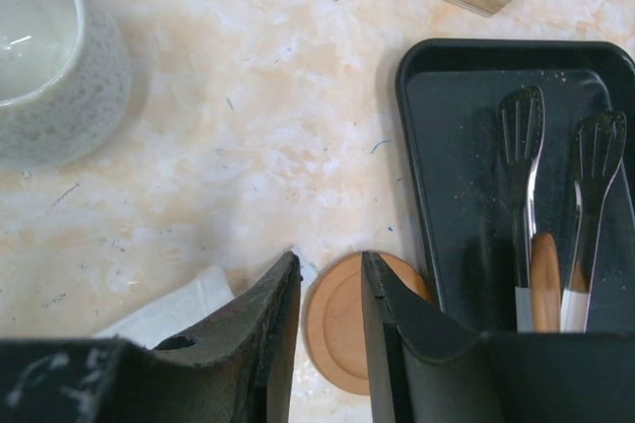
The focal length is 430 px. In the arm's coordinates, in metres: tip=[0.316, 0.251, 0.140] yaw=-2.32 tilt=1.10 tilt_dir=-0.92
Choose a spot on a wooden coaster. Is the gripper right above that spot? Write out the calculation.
Wooden coaster: pixel (333, 321)
Spot straight below the gripper: (273, 272)
Error right in the image ≈ 0.038 m
Error up in the image ≈ -0.030 m
Image right, in the arm's axes = (cos(yaw), sin(yaw)) = (cos(-2.32), sin(-2.32)) = (-0.681, -0.732)
Image up, in the arm's axes = (-sin(yaw), cos(yaw)) = (0.732, -0.681)
Move = error right * image right + error up * image up = 0.038 * (-0.681, -0.732) + (-0.030) * (0.732, -0.681) = (-0.048, -0.007) m
Goal = tip + move = (0.316, 0.251) + (-0.048, -0.007) = (0.268, 0.244) m
Distance to move = sqrt((-0.048)^2 + (-0.007)^2) = 0.049 m
Lined up (within 0.02 m)? 0.049 >= 0.02, so no
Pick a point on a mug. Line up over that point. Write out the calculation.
Mug: pixel (29, 74)
Spot straight below the gripper: (273, 272)
Error right in the image ≈ -0.139 m
Error up in the image ≈ 0.102 m
Image right, in the arm's axes = (cos(yaw), sin(yaw)) = (cos(-2.32), sin(-2.32)) = (-0.681, -0.732)
Image up, in the arm's axes = (-sin(yaw), cos(yaw)) = (0.732, -0.681)
Move = error right * image right + error up * image up = -0.139 * (-0.681, -0.732) + 0.102 * (0.732, -0.681) = (0.169, 0.032) m
Goal = tip + move = (0.316, 0.251) + (0.169, 0.032) = (0.485, 0.283) m
Distance to move = sqrt(0.169^2 + 0.032^2) = 0.172 m
Lined up to begin with (within 0.02 m)? 0.172 >= 0.02, so no
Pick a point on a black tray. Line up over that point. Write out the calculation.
Black tray: pixel (458, 74)
Spot straight below the gripper: (273, 272)
Error right in the image ≈ 0.136 m
Error up in the image ≈ 0.153 m
Image right, in the arm's axes = (cos(yaw), sin(yaw)) = (cos(-2.32), sin(-2.32)) = (-0.681, -0.732)
Image up, in the arm's axes = (-sin(yaw), cos(yaw)) = (0.732, -0.681)
Move = error right * image right + error up * image up = 0.136 * (-0.681, -0.732) + 0.153 * (0.732, -0.681) = (0.019, -0.204) m
Goal = tip + move = (0.316, 0.251) + (0.019, -0.204) = (0.335, 0.047) m
Distance to move = sqrt(0.019^2 + (-0.204)^2) = 0.205 m
Lined up to begin with (within 0.02 m)? 0.205 >= 0.02, so no
